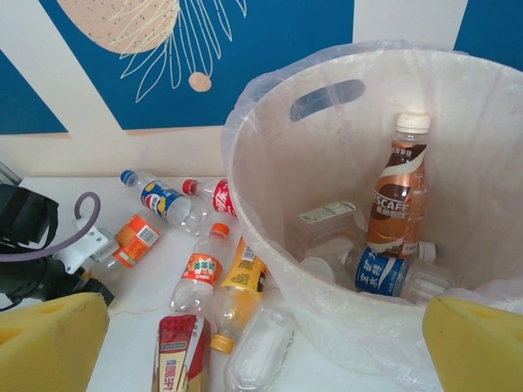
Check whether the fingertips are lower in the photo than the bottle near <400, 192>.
yes

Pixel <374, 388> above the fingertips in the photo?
no

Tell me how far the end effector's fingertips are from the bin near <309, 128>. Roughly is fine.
300 mm

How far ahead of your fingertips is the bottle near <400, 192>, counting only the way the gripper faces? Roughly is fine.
246 mm

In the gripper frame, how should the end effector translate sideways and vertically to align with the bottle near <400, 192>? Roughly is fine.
150 mm right, 81 mm down

